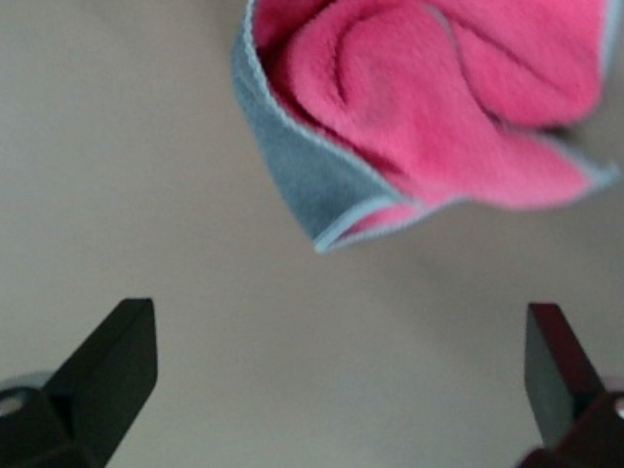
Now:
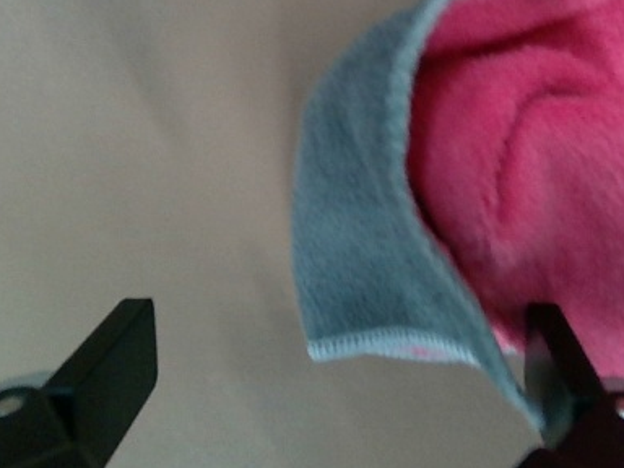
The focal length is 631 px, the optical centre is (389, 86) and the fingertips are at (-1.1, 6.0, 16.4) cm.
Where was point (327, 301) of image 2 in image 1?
[310, 209]
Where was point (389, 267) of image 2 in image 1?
[330, 172]
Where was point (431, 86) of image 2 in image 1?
[290, 44]
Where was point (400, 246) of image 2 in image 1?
[310, 145]
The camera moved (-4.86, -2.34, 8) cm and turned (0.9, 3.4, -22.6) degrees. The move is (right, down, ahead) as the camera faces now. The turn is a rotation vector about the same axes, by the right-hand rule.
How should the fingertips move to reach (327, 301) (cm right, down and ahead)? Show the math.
In image 1: (310, 209)
Lens distortion: small
Without the rotation = (310, 209) rotated by (-0.9, -3.4, 22.6) degrees = (228, 173)
Disparity in y = 173 - 301 = -128 px
Pixels from centre = 173 - 86 = 87 px
Depth = (focal length * move down - pixels from centre * move ahead) / disparity = (631 * (-2.34) - 87 * 8) / (-128) = (-1476.54 - 696) / (-128) = -2172.54 / (-128) = 17.0 cm
Right of the camera = (x - centre x) * depth / focal length = (327 - 389) * 17.0 / 631 = -1.7 cm
Down from the camera = (y - centre y) * depth / focal length = (301 - 86) * 17.0 / 631 = 5.8 cm
From the fingertips = (right, down, depth) - fingertips = (-1.7, 5.8, 17.0) - (-1.1, 6.0, 16.4) = (-0.6, -0.2, 0.6) cm
If I closed now, would that point be between the fingertips? maybe
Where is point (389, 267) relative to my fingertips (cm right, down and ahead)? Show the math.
In image 1: (330, 172)
Lens distortion: small
Without the rotation = (330, 172) rotated by (-0.9, -3.4, 22.6) degrees = (262, 146)
Disparity in x = 262 - 389 = -127 px
Pixels from centre = 262 - 389 = -127 px
Depth = (focal length * move right - pixels from centre * move ahead) / disparity = (631 * (-4.86) - (-127) * 8) / (-127) = (-3066.66 - (-1016)) / (-127) = -2050.66 / (-127) = 16.1 cm
Right of the camera = (x - centre x) * depth / focal length = (389 - 389) * 16.1 / 631 = 0.0 cm
Down from the camera = (y - centre y) * depth / focal length = (267 - 86) * 16.1 / 631 = 4.6 cm
From the fingertips = (right, down, depth) - fingertips = (0.0, 4.6, 16.1) - (-1.1, 6.0, 16.4) = (1.1, -1.4, -0.3) cm
If I closed now, would that point be between the fingertips? maybe
